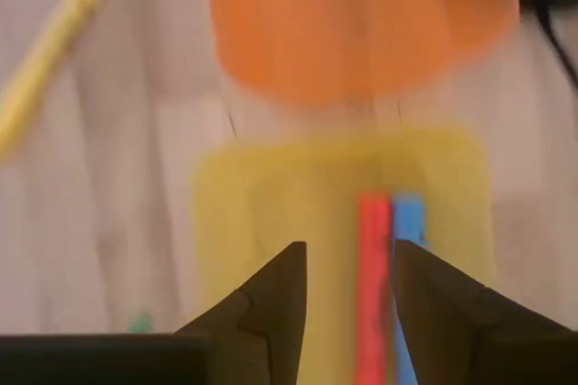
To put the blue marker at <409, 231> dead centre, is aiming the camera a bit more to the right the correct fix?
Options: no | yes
yes
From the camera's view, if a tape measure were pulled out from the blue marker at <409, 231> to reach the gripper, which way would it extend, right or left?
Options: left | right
left
